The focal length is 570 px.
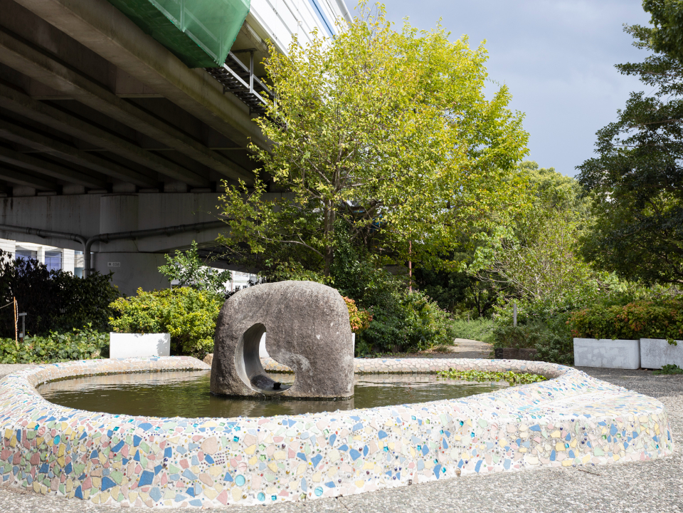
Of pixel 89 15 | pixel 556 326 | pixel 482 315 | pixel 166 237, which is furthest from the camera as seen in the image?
pixel 482 315

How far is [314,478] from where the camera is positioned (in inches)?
161

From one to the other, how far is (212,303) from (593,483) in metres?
10.5

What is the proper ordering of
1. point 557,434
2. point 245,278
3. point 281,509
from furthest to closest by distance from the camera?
point 245,278 > point 557,434 > point 281,509

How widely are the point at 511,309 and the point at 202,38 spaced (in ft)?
35.6

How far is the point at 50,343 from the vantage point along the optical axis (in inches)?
524

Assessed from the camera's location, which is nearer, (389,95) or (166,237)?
(389,95)

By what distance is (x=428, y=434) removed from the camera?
445 centimetres

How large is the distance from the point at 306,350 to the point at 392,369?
372 centimetres

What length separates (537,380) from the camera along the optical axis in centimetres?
838

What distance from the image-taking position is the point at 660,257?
14.0m

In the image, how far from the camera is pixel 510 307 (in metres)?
18.1

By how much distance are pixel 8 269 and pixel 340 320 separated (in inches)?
548

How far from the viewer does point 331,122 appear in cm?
1477

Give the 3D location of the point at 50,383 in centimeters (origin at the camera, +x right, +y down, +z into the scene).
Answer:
(-429, 188, 846)

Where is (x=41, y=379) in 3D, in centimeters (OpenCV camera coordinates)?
(-434, 178, 830)

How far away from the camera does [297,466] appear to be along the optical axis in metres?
4.07

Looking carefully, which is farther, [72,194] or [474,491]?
[72,194]

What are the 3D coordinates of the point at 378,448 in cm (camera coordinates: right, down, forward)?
(28, 145, 428)

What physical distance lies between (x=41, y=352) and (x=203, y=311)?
388 cm

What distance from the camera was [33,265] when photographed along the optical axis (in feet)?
57.0

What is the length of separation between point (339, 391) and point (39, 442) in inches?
127
